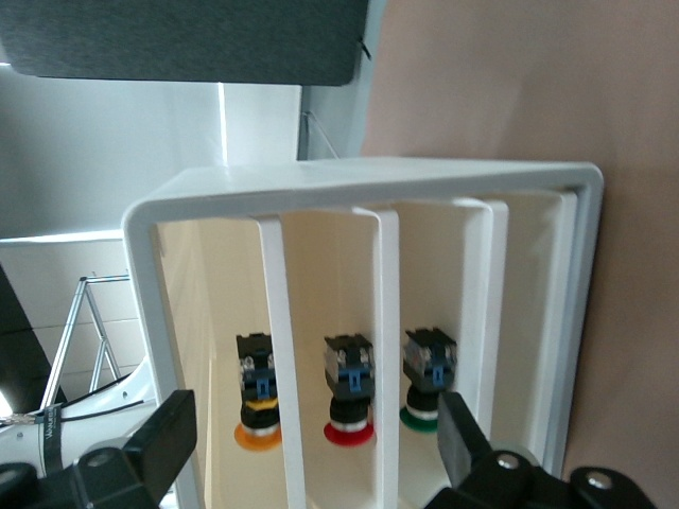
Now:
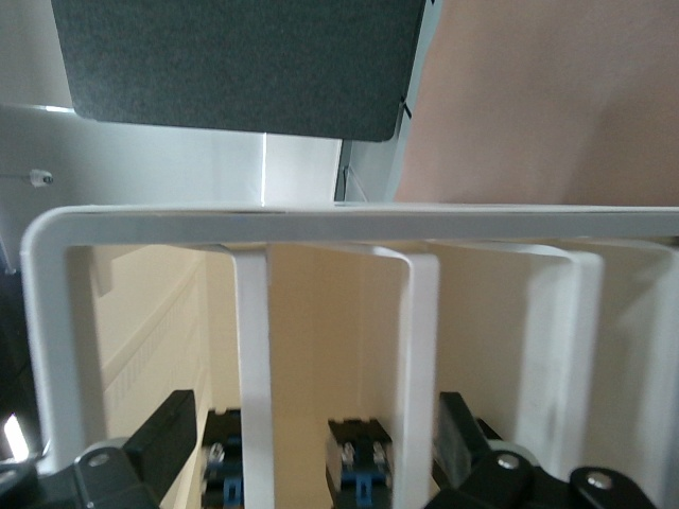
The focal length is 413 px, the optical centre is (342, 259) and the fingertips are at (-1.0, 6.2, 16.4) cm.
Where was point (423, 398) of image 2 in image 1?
[393, 318]
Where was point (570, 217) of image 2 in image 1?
[487, 178]
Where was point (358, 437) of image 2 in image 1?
[348, 346]
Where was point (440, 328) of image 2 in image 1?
[403, 265]
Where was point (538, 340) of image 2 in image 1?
[470, 267]
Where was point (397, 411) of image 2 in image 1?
[375, 328]
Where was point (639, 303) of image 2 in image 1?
[543, 235]
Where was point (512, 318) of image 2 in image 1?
[453, 252]
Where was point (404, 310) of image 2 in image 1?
[376, 255]
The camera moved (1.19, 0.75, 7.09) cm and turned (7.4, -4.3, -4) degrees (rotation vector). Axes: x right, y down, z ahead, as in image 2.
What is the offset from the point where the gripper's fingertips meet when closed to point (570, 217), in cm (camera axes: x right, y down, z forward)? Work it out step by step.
Same point in image 1: (487, 178)
Lens distortion: small
With the camera's turn undone = (487, 178) rotated by (-7.4, 4.3, 4) degrees = (524, 242)
Shift in x = 524 - 570 = -46 px
Pixels from centre = 524 - 342 = 182 px
Depth = (focal length × move right - pixels from centre × move ahead) / shift = (413 × 1.19 - 182 × 7.09) / (-46) = (491.47 - 1290.38) / (-46) = -798.91 / (-46) = 17.4 cm
Right of the camera = (x - centre x) × depth / focal length = (570 - 342) × 17.4 / 413 = 9.6 cm
Down from the camera = (y - centre y) × depth / focal length = (217 - 259) × 17.4 / 413 = -1.8 cm
From the fingertips = (right, down, depth) - fingertips = (9.6, -1.8, 17.4) - (-1.0, 6.2, 16.4) = (10.6, -8.0, 1.0) cm
Would closing now pinch that exact spot? no
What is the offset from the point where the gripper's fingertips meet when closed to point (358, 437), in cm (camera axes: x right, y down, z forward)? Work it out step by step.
Same point in image 1: (348, 346)
Lens distortion: small
With the camera's turn undone = (348, 346) rotated by (-7.4, 4.3, 4) degrees = (372, 405)
Shift in y = 405 - 437 = -32 px
Pixels from centre = 405 - 259 = 146 px
Depth = (focal length × move down - pixels from centre × move ahead) / shift = (413 × 0.75 - 146 × 7.09) / (-32) = (309.75 - 1035.14) / (-32) = -725.39 / (-32) = 22.7 cm
Right of the camera = (x - centre x) × depth / focal length = (358 - 342) × 22.7 / 413 = 0.9 cm
Down from the camera = (y - centre y) × depth / focal length = (437 - 259) × 22.7 / 413 = 9.8 cm
From the fingertips = (right, down, depth) - fingertips = (0.9, 9.8, 22.7) - (-1.0, 6.2, 16.4) = (1.9, 3.6, 6.3) cm
Would closing now pinch that exact spot? no
